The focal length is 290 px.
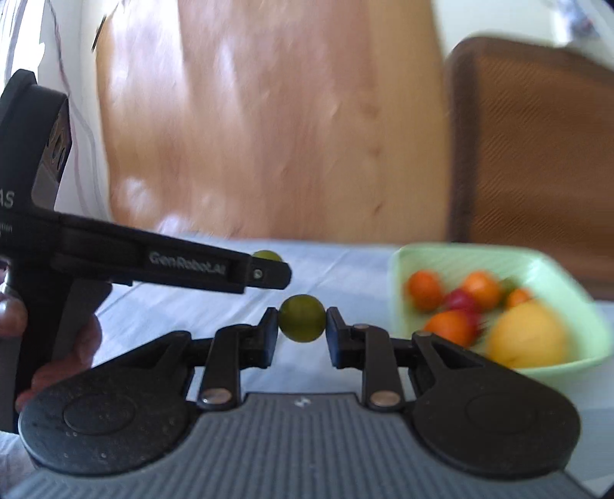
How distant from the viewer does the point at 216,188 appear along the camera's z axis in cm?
48.7

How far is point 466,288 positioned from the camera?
22.9 centimetres

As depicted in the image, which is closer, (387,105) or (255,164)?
(387,105)

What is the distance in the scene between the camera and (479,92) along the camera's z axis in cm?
25.0

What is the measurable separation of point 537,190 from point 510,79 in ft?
0.471

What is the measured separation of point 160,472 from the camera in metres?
0.033

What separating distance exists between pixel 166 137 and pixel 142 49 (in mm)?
218

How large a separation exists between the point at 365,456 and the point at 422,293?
8.35 inches

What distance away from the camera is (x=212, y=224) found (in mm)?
512

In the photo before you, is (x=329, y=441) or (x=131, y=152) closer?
(x=329, y=441)

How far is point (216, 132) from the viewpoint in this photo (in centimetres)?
44.3

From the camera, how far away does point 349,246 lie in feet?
1.406

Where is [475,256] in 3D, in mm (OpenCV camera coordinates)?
(176, 8, 252)

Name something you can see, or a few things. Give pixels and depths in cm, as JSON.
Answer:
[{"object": "lighter green tomato", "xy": [302, 318], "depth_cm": 12.8}, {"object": "bowl", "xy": [415, 257], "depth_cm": 26.4}]

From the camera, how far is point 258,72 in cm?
37.3

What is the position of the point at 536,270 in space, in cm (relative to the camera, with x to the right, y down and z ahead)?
(23.4, 2.2, 21.4)

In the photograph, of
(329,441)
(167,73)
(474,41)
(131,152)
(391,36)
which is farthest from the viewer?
(131,152)

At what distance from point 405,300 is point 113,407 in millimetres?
238
